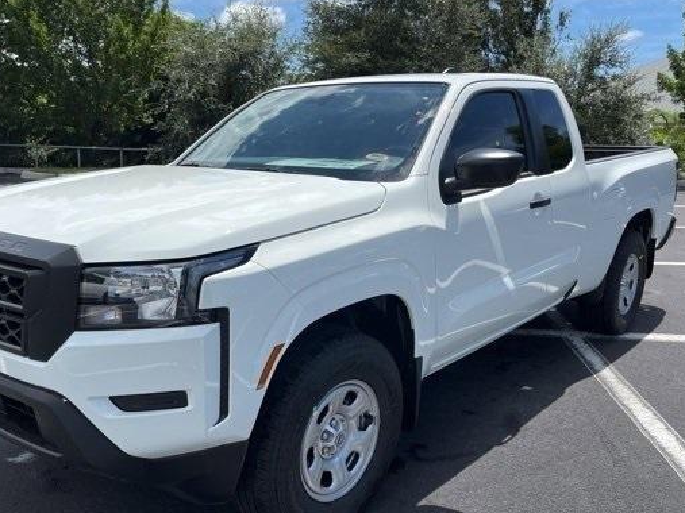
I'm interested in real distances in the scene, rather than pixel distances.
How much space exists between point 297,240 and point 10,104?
76.7 feet

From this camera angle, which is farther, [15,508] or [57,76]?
[57,76]

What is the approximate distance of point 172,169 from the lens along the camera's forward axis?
394 cm

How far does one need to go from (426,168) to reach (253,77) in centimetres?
1851

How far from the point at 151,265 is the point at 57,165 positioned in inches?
934

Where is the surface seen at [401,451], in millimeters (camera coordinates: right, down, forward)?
(318, 1046, 3930)

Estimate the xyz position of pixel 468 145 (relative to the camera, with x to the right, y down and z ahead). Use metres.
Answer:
(0.66, -0.59, 3.93)

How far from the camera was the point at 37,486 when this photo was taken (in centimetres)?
347

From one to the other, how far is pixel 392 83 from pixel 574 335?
2972mm

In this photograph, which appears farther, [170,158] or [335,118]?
[170,158]

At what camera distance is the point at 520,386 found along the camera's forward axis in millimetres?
4935

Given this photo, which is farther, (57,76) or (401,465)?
(57,76)

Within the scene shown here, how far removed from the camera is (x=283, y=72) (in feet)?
71.6

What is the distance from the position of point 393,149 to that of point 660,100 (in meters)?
21.3

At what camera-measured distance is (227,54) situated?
68.4 ft

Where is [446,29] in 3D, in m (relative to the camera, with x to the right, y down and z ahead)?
(3.07, -6.73, 22.08)

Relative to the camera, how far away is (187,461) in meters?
2.46

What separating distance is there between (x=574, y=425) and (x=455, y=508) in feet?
4.11

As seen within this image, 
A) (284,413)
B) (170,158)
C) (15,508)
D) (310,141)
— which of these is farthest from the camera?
(170,158)

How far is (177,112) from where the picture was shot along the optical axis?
2112 cm

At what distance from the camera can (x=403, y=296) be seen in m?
3.22

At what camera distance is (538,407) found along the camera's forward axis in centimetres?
459

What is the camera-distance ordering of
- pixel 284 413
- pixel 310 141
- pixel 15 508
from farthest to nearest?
pixel 310 141 → pixel 15 508 → pixel 284 413
